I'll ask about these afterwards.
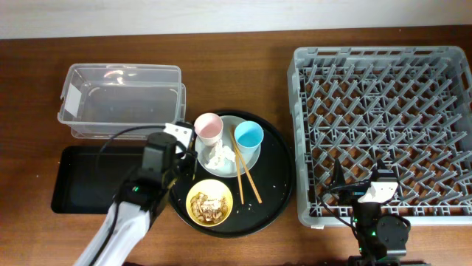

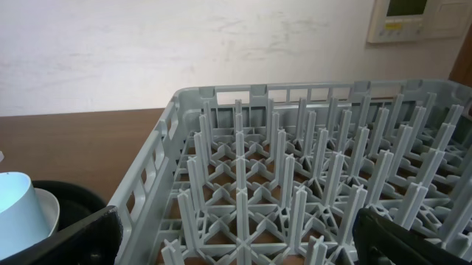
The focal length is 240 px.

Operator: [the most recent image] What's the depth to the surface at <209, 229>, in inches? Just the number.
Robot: 10.6
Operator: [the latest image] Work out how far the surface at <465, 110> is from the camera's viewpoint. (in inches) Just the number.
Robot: 15.0
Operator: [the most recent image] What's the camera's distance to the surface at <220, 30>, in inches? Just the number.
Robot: 21.4
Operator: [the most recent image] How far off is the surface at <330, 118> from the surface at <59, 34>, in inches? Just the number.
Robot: 24.1
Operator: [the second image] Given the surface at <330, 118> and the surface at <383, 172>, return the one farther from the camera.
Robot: surface at <330, 118>
